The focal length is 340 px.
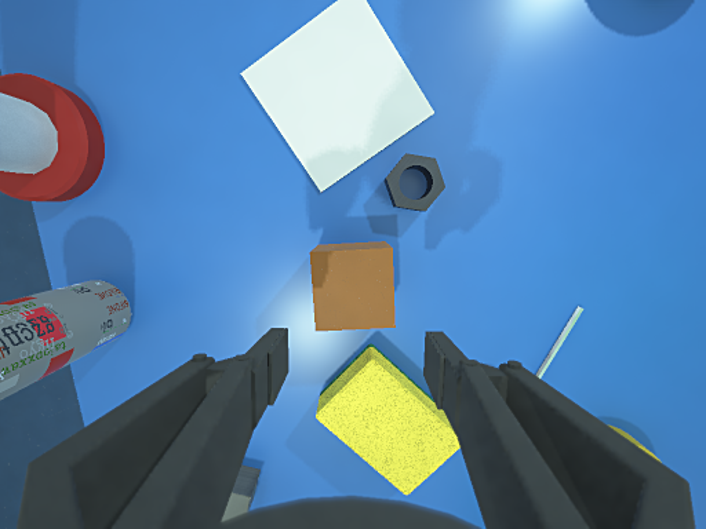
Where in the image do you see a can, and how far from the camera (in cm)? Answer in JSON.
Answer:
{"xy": [57, 329], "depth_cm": 21.3}

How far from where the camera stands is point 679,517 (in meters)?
0.06

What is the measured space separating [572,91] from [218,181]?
0.28 metres

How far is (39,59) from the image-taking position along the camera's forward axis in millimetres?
257

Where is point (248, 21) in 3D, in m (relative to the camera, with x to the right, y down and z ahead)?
(-0.077, -0.180, 0.253)

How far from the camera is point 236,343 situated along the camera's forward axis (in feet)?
0.95

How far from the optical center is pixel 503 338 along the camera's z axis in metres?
0.29

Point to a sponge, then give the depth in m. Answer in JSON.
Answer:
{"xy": [388, 420], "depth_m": 0.261}

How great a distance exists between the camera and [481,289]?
28.2 cm

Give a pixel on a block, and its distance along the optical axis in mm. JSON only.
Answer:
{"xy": [353, 285], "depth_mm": 226}

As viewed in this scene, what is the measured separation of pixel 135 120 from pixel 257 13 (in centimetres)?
12.3

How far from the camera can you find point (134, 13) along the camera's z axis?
0.25 meters

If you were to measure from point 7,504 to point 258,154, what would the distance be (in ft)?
5.08

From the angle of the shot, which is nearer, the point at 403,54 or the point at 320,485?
the point at 403,54

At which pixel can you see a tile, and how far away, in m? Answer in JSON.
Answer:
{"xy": [338, 91], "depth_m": 0.257}

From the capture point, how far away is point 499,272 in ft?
0.92

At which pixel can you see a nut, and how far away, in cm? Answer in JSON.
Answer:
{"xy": [429, 175], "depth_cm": 25.4}

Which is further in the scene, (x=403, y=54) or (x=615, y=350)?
(x=615, y=350)

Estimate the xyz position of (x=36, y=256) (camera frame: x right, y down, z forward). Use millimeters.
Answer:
(-890, -21, 958)

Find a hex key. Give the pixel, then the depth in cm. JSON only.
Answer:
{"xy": [559, 342], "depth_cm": 28.4}

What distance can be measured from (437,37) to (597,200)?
17.8cm

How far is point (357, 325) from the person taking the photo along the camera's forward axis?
0.23 m
